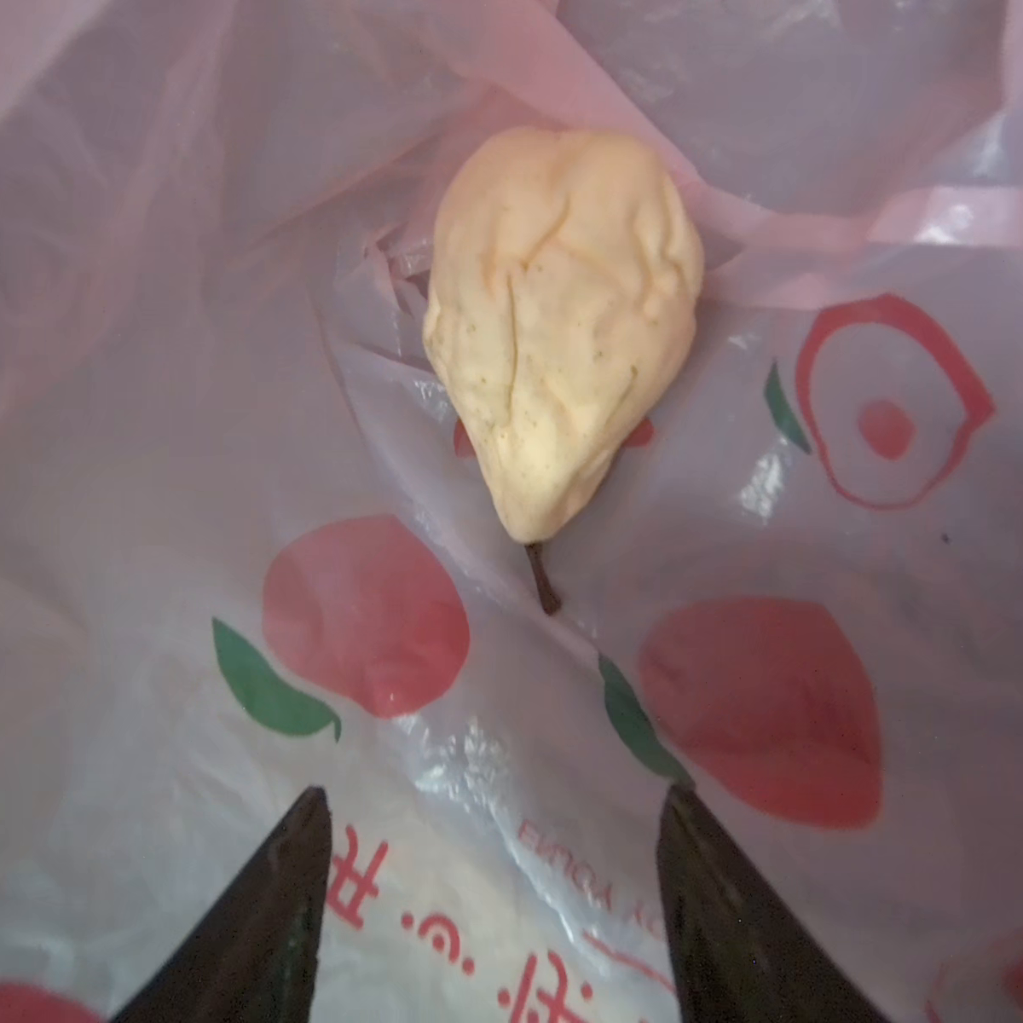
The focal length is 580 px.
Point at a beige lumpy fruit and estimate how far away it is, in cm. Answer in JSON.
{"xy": [567, 243], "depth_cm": 11.9}
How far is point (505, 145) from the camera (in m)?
0.134
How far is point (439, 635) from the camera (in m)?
0.168
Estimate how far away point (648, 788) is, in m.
0.146
